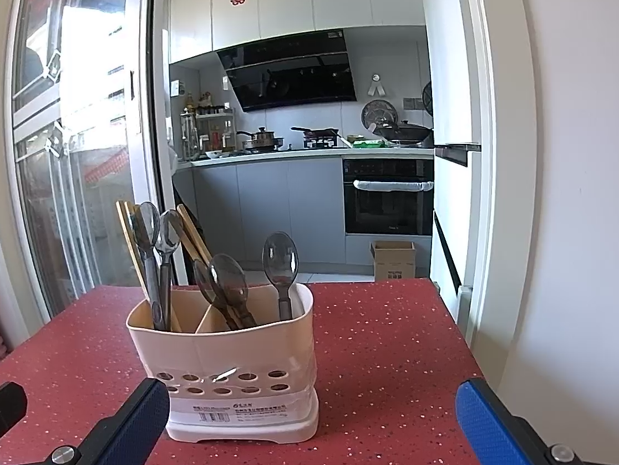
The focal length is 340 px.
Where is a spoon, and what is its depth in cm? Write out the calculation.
Location: (226, 276)
Edges: (222, 254), (237, 316)
Span in the image = sqrt((237 - 222)^2 + (316 - 254)^2) = 64 px
Physical span ≈ 6.0 cm
Depth = focal length * physical span / span in the image = 340 * 6.0 / 64 = 31.9 cm
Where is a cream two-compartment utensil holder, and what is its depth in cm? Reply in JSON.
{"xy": [232, 384], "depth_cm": 26.8}
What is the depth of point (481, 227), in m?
0.487
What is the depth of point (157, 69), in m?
0.574
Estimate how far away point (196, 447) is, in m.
0.291
